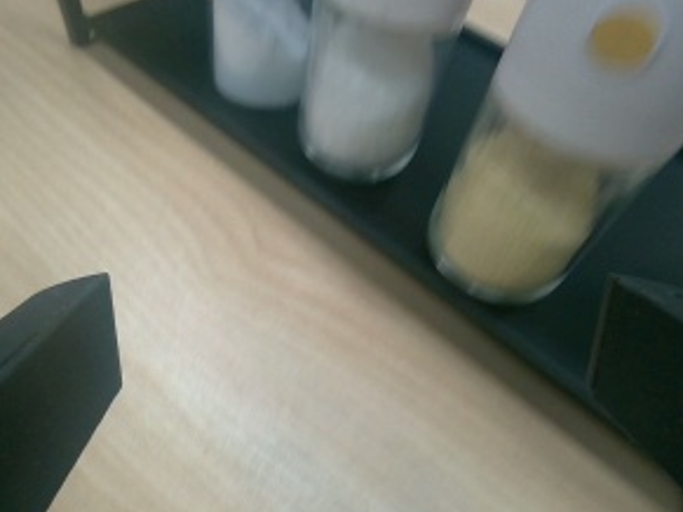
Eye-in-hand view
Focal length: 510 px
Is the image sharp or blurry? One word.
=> Blurry
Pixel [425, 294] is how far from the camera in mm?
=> 218 millimeters
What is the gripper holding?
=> The gripper isn't holding anything.
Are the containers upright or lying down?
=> The containers are standing upright.
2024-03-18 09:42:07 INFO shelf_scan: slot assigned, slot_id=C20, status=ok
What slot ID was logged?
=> Slot C20
